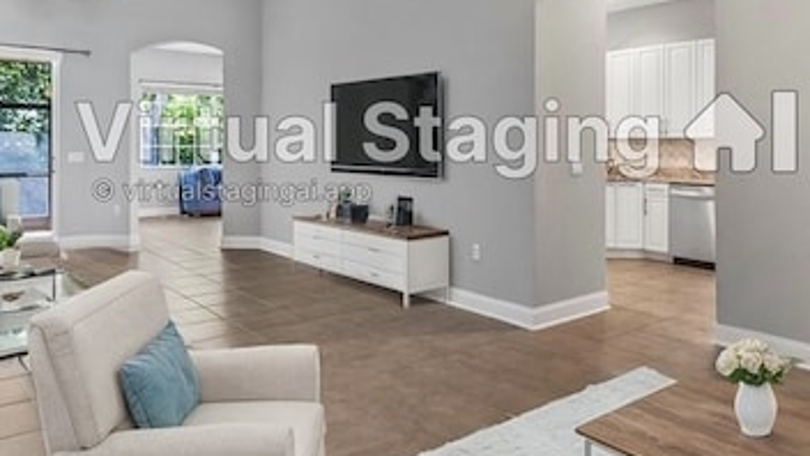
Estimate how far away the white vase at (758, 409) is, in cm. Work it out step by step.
Opposite edges: (755, 385), (755, 438)
True size ≈ 16.0 cm
Apparent size = 438 - 385 = 53 px
Focal length ≈ 630 px
Depth = focal length · true size / apparent size = 630 · 16.0 / 53 = 190.2 cm
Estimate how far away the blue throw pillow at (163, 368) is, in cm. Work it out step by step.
Opposite edges: (168, 321), (167, 428)
True size ≈ 31.2 cm
Apparent size = √((168 - 167)² + (428 - 321)²) = 107 px
Depth = focal length · true size / apparent size = 630 · 31.2 / 107 = 183.7 cm
